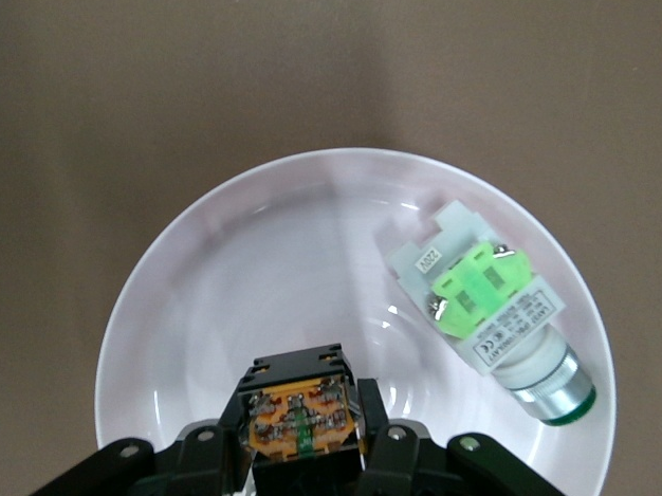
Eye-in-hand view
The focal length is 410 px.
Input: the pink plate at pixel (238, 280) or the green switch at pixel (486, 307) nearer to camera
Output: The green switch.
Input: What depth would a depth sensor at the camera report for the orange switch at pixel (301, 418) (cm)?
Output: 12.1 centimetres.
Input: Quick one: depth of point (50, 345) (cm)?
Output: 16.2 centimetres.
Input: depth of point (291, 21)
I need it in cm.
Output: 15.7 centimetres.
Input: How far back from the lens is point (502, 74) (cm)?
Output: 15.7 centimetres.
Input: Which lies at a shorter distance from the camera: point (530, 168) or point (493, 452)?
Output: Point (493, 452).
